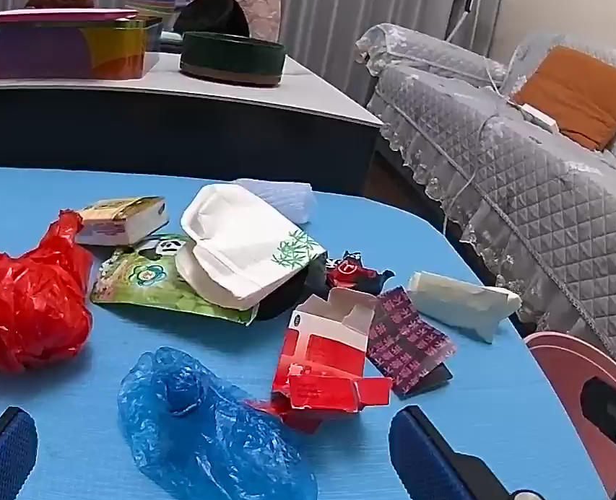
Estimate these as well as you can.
The trash at x=214, y=290 is at a depth of 267 millimetres.
The distance between the lens and the point at x=313, y=224 is 464 millimetres.
The estimated depth of the point at x=318, y=198 from the camera is 518 millimetres.
The camera sees the point at x=120, y=343 at a depth of 257 millimetres.
